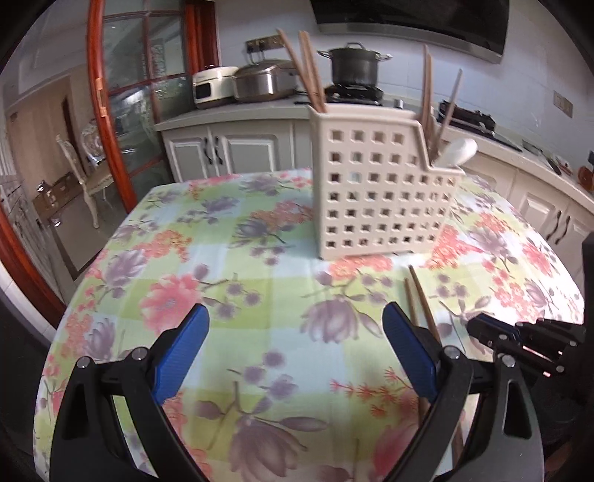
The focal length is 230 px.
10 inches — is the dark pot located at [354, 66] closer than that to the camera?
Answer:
no
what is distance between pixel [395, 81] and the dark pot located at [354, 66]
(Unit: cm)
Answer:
39 centimeters
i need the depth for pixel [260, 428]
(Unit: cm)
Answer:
12 centimeters
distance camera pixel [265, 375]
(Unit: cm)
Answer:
15 centimeters
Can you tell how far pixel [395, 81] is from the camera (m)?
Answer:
0.85 meters
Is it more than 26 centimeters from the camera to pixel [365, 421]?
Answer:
no
